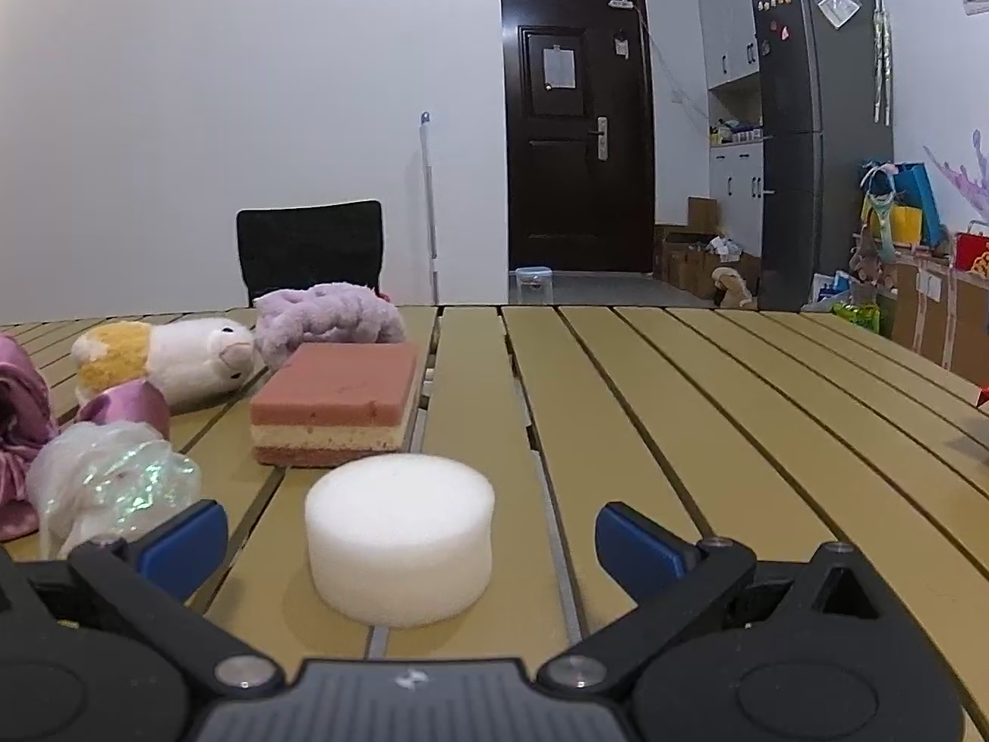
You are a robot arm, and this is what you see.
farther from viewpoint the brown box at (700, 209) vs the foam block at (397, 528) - the brown box
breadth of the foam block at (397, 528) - 6 centimetres
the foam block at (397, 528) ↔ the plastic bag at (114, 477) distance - 9 centimetres
